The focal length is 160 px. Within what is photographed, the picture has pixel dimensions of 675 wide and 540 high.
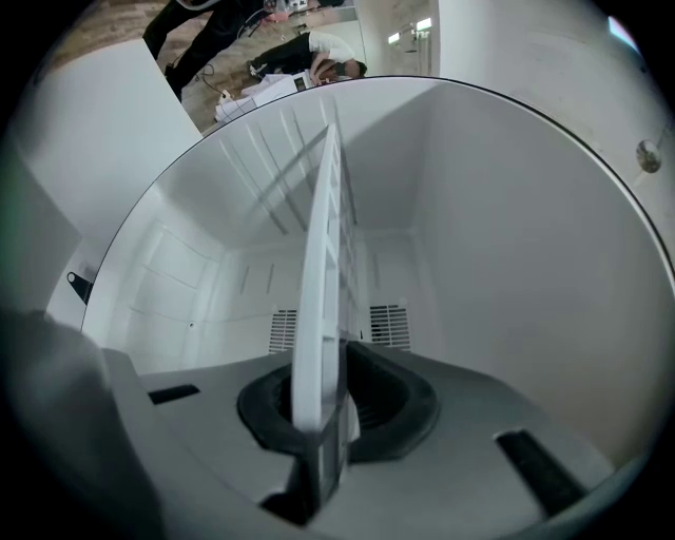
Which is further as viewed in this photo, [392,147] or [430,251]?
[430,251]

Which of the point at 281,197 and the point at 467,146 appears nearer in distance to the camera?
the point at 467,146

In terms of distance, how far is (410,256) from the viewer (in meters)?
0.235

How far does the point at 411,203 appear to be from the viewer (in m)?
0.212

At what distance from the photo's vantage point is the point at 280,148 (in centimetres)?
14.8

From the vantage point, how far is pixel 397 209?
22.5 centimetres

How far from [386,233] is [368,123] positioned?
0.167m

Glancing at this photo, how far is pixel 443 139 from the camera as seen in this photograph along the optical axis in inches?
4.46

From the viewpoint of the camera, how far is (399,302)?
211mm

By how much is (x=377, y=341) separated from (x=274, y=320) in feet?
0.526

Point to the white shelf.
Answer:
(322, 273)

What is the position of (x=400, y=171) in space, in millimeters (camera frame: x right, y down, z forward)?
(74, -116, 171)

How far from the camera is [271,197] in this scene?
0.208 m

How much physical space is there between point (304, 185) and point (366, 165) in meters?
0.083

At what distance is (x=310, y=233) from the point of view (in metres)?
0.082

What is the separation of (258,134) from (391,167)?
6.09 inches

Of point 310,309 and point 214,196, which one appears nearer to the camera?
point 310,309

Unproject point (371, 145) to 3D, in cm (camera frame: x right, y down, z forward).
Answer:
(3.5, -13.1, 14.6)
